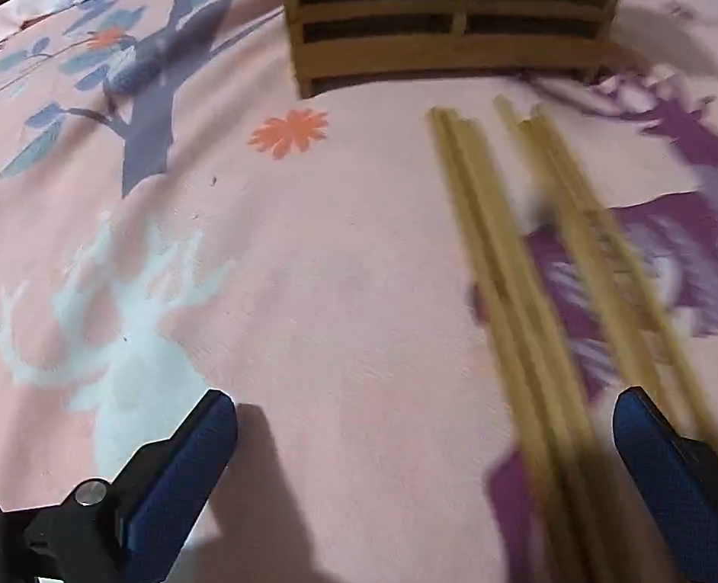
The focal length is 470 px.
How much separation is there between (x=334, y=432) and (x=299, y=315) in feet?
0.12

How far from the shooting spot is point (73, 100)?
0.633 ft

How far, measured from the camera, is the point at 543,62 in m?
0.18

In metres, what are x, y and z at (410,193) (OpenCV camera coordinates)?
(0.017, -0.032, 0.154)

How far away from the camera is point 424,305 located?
133 mm

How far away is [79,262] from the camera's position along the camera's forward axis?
14.7 cm

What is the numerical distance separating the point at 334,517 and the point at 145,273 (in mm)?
95

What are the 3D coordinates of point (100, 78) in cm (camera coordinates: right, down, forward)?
(-13.7, -10.5, 19.8)

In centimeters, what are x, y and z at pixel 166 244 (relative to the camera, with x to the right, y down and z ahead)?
(-6.5, -1.5, 14.9)

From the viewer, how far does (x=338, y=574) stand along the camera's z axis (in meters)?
0.10

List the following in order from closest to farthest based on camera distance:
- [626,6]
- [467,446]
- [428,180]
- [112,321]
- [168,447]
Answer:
1. [168,447]
2. [467,446]
3. [112,321]
4. [428,180]
5. [626,6]

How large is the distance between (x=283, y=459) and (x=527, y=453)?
62 mm

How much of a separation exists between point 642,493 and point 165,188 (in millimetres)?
177

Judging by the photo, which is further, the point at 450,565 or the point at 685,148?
the point at 685,148

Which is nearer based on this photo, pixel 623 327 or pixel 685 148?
pixel 623 327

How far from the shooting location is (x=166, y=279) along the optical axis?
0.14 metres

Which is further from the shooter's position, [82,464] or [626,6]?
[626,6]

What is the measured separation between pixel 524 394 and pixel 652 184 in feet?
0.34

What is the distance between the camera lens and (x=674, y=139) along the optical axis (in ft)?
0.53

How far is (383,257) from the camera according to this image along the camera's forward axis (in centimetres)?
14.2

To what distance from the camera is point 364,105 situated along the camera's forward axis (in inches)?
7.04

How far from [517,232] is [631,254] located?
0.04 m

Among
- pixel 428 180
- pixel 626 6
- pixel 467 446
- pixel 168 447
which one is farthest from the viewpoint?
pixel 626 6
